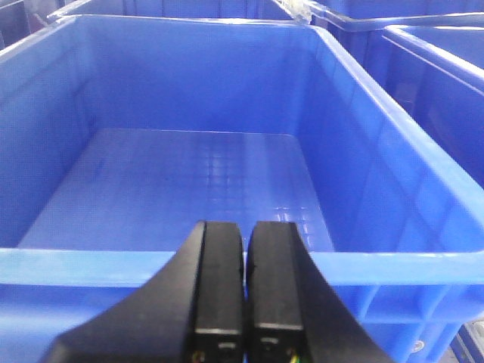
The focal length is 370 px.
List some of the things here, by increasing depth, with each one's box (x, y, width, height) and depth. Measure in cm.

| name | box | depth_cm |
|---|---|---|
| blue plastic bin | [382, 26, 102, 162] | 42.1 |
| blue plastic bin | [0, 15, 484, 348] | 53.8 |

